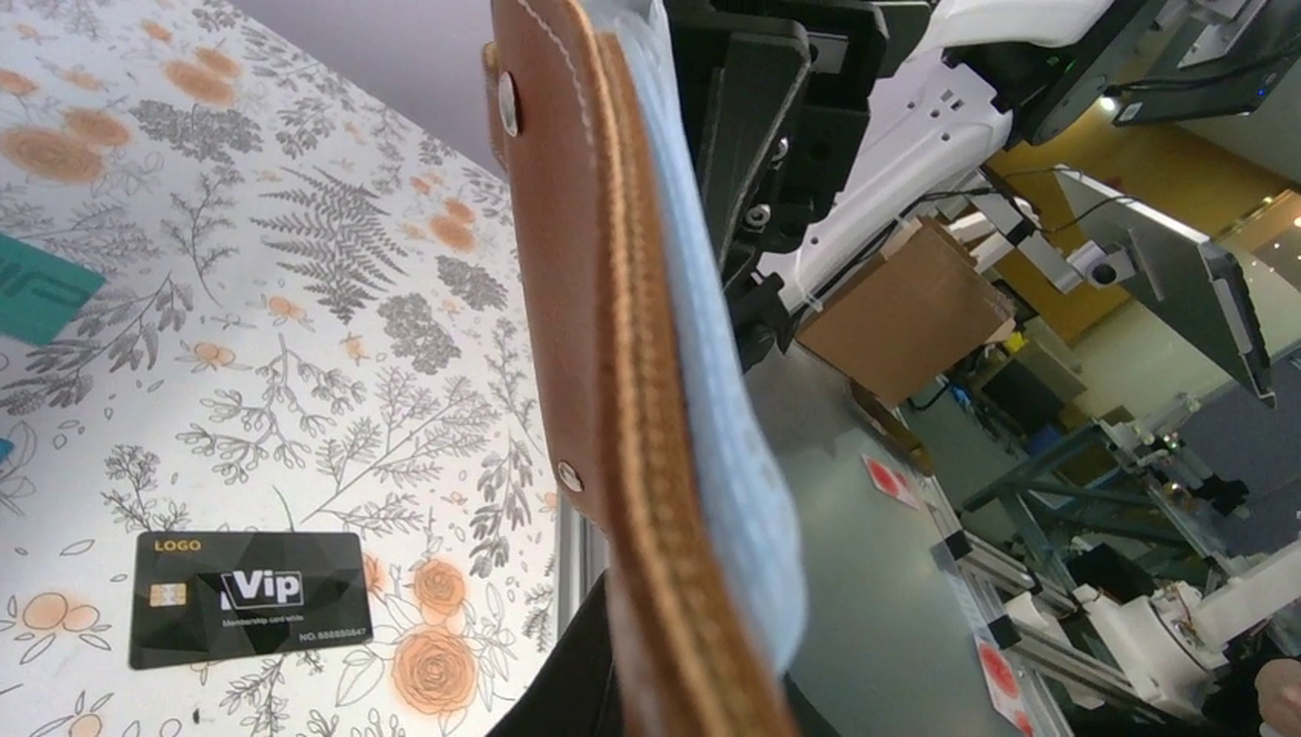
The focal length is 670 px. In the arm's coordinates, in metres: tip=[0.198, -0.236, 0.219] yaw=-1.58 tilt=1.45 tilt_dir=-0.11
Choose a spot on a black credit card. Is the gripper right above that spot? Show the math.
Black credit card: pixel (249, 596)
Spot straight below the gripper: below the image
Error right in the image ≈ -0.046 m
Error up in the image ≈ 0.108 m
Image right, in the arm's axes = (cos(yaw), sin(yaw)) = (cos(-1.58), sin(-1.58)) = (-0.009, -1.000)
Image up, in the arm's axes = (-sin(yaw), cos(yaw)) = (1.000, -0.009)
Move = error right × image right + error up × image up = -0.046 × (-0.009, -1.000) + 0.108 × (1.000, -0.009) = (0.108, 0.045) m
Goal = tip + move = (0.198, -0.236) + (0.108, 0.045) = (0.306, -0.191) m
Length of the move = √(0.108² + 0.045²) = 0.117 m
Lined up (within 0.02 m)? 0.117 ≥ 0.02, so no
